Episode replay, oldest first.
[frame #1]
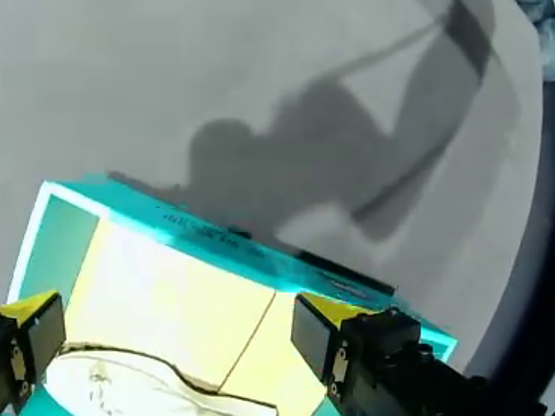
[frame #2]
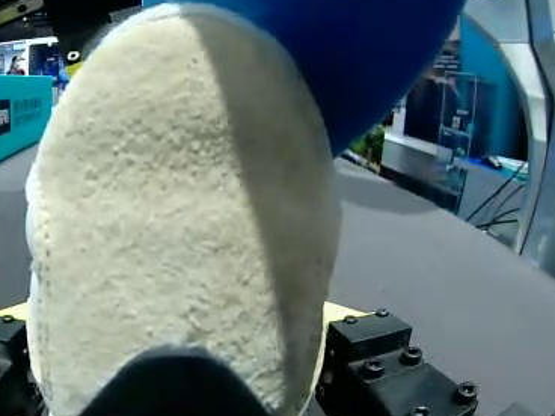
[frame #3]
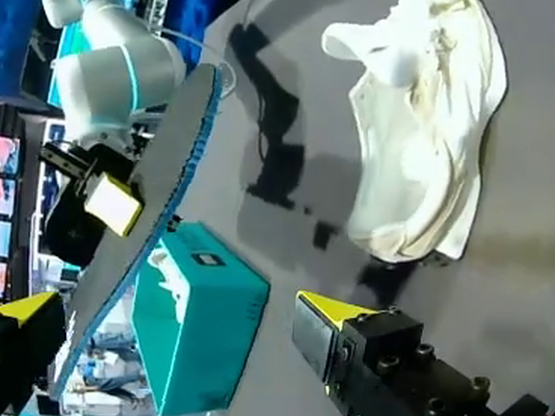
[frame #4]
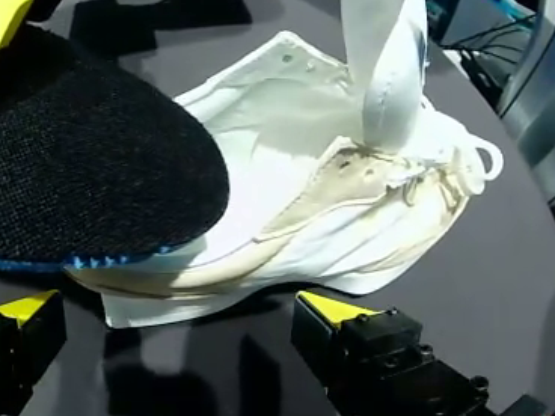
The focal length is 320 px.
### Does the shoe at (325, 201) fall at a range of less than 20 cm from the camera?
Yes.

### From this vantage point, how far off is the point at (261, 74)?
13.2 cm.

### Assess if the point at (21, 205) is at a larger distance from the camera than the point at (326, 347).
No.

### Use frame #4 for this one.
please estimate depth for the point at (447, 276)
21.8 cm.

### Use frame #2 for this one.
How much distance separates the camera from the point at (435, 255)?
25.7 cm.

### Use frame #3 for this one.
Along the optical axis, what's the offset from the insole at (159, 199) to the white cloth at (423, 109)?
5.9 cm.

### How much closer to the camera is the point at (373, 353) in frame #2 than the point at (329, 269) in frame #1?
29.2 cm.

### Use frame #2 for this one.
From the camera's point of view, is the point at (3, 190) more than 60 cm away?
No.

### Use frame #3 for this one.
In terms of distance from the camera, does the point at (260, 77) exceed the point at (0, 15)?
No.

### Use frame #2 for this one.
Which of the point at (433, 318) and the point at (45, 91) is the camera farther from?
The point at (45, 91).

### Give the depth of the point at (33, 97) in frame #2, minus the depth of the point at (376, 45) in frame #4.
33.1 cm.

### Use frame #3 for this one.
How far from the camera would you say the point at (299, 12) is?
49.6 cm.

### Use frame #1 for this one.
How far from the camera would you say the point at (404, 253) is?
38.6 cm.

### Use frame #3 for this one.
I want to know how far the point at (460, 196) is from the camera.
25.1 cm.

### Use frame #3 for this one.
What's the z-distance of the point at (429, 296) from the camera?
28.7 cm.

